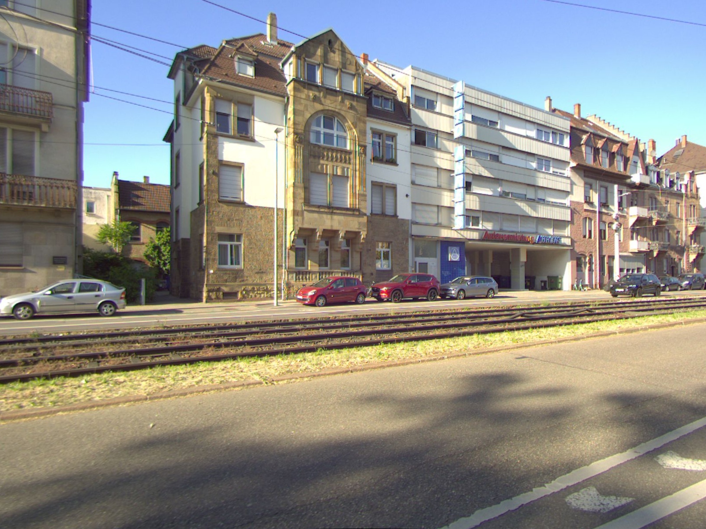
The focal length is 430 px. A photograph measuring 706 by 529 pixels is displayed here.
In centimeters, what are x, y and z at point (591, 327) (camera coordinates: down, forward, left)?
(140, 975, -547)

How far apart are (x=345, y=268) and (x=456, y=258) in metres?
10.4

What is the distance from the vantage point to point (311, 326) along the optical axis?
10.9 meters

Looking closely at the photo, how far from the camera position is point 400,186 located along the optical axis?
31049mm

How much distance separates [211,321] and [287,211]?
45.7 feet

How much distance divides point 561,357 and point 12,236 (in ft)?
74.8

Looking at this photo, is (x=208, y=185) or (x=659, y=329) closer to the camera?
(x=659, y=329)

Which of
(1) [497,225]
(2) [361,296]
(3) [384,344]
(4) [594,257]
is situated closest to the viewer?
(3) [384,344]

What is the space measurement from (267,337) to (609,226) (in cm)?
4681

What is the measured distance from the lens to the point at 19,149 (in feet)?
65.9

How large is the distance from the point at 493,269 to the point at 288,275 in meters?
30.1

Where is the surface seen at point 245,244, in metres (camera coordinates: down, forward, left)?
(-1.13, 25.20, 6.13)

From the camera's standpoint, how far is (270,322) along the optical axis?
12789 mm

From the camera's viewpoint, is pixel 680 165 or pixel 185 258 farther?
pixel 680 165

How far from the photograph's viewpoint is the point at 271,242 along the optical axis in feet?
85.4

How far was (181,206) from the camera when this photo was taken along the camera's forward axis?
2758cm

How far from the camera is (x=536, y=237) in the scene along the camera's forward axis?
38888 millimetres

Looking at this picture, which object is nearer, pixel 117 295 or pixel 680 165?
pixel 117 295

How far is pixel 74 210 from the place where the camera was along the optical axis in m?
25.2

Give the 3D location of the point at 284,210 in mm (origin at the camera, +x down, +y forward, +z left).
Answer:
(-3134, 26355, 4122)

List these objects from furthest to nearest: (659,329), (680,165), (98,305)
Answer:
1. (680,165)
2. (98,305)
3. (659,329)

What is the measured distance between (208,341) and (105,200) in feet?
161

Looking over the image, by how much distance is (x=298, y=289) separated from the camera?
73.9 ft
